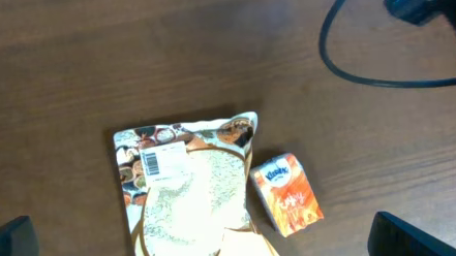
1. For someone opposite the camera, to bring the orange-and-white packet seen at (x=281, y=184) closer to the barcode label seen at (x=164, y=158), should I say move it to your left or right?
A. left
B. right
B
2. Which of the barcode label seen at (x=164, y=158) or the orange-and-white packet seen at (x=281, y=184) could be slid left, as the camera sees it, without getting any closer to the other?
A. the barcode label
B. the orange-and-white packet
A
